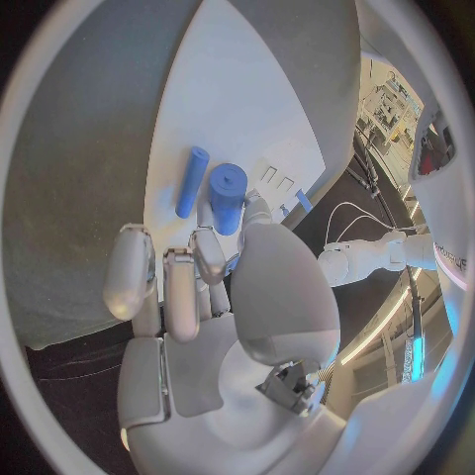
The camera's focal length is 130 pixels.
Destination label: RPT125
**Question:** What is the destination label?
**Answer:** RPT125

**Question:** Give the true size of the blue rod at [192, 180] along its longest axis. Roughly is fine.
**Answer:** Around 5 centimeters, longest side.

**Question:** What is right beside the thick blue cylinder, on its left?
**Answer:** A thinner blue cylinder is just to its left.

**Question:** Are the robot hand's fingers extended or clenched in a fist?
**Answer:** The fingers are extended rather than clenched in a fist.

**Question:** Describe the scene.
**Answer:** A grey and white robotic hand reaches toward a pale surface holding blue cylindrical objects. To the right there is a white robotic arm or device with thin cables, and a room with strip lights is visible beyond. The view is circular and distorted, as if through a fisheye lens.

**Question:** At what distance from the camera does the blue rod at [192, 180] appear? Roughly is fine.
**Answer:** It's 9 centimeters away.

